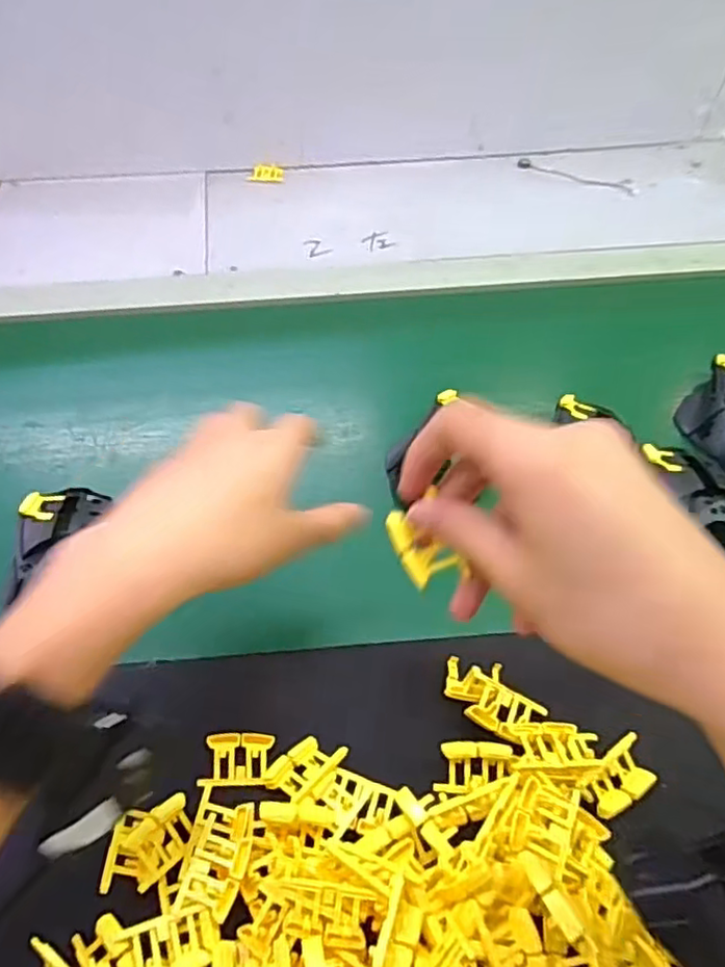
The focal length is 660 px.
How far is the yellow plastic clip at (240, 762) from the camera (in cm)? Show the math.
Opposite edges: (205, 742), (275, 742)
Actual span ≈ 3.8 cm
Apparent span = 275 − 205 = 70 px
Distance from the camera = focal length × actual span / apparent span = 660 × 3.8 / 70 = 35.8 cm
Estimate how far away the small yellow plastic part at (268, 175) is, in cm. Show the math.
Opposite edges: (249, 173), (285, 175)
Actual span ≈ 4.3 cm
Apparent span = √((285 − 249)² + (175 − 173)²) = 36 px
Distance from the camera = focal length × actual span / apparent span = 660 × 4.3 / 36 = 78.8 cm
